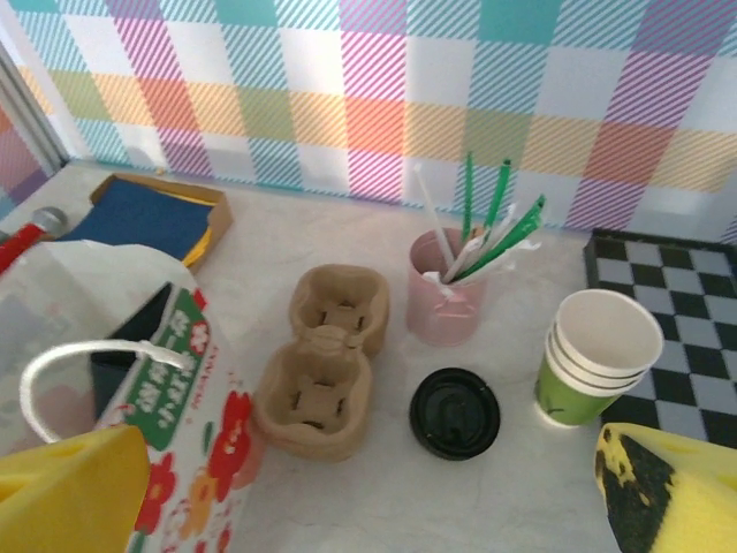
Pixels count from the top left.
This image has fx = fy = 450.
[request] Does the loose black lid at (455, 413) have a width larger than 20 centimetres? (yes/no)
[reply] No.
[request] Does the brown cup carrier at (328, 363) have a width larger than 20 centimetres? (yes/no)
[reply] No.
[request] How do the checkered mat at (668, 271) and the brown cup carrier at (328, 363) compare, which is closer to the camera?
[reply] The brown cup carrier.
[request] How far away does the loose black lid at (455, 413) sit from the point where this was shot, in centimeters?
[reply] 47.2 centimetres.
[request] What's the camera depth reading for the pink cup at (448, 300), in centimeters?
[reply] 48.6 centimetres.
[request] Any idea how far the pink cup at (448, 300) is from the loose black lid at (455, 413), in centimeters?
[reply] 11.8 centimetres.
